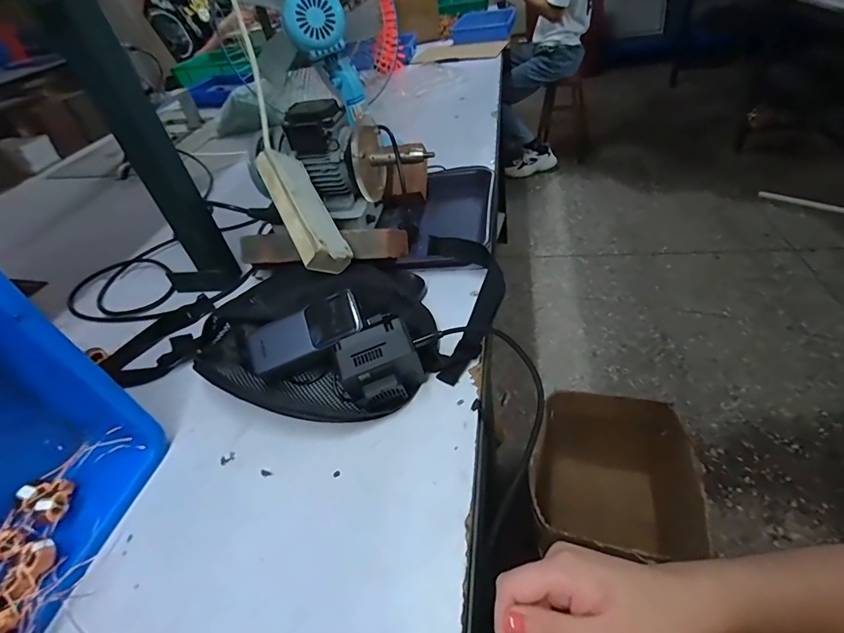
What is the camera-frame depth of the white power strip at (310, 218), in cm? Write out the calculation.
Opposite edges: (265, 150), (337, 274)
True span parallel to the image plane ≈ 18.5 cm
Apparent span = sqrt((337 - 265)^2 + (274 - 150)^2) = 143 px
Focal length ≈ 430 px
Depth = focal length * true span / apparent span = 430 * 18.5 / 143 = 55.6 cm
